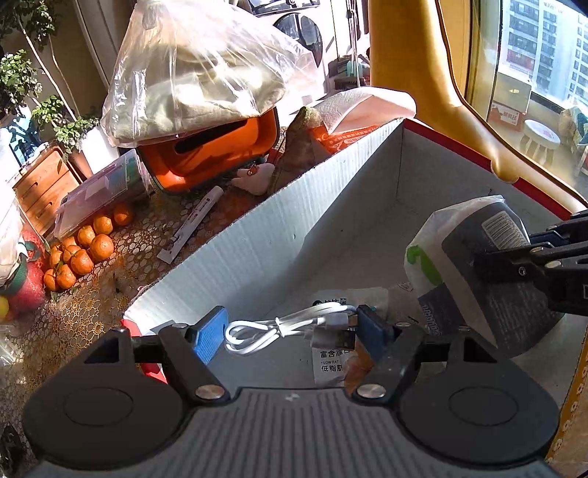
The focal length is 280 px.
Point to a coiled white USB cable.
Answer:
(279, 327)

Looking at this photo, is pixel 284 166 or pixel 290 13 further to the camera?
pixel 290 13

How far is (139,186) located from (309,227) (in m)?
0.300

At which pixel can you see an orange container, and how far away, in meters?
(206, 158), 0.337 meters

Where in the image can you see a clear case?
(99, 191)

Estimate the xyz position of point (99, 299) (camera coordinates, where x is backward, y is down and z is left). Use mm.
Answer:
(-283, 70, 244)

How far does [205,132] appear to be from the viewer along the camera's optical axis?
0.310m

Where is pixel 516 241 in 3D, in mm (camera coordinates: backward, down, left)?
(-113, -2, -123)

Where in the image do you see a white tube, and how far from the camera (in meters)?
(194, 224), 0.321 meters

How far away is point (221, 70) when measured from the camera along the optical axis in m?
0.248

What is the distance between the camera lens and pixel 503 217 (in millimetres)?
122

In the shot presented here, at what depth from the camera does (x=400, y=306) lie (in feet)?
0.666

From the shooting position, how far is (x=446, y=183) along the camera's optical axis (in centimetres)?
22.3

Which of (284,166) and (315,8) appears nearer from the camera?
(284,166)

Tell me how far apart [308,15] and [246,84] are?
1676 millimetres

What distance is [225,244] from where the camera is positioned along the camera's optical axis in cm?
16.6

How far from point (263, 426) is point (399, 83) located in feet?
1.714

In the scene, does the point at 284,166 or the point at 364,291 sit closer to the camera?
the point at 364,291

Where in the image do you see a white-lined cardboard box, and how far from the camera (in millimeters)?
[279,235], 196 millimeters

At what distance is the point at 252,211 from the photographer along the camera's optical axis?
16.7 centimetres

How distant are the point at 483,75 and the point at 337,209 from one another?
71.2 cm

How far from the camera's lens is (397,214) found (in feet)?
0.931
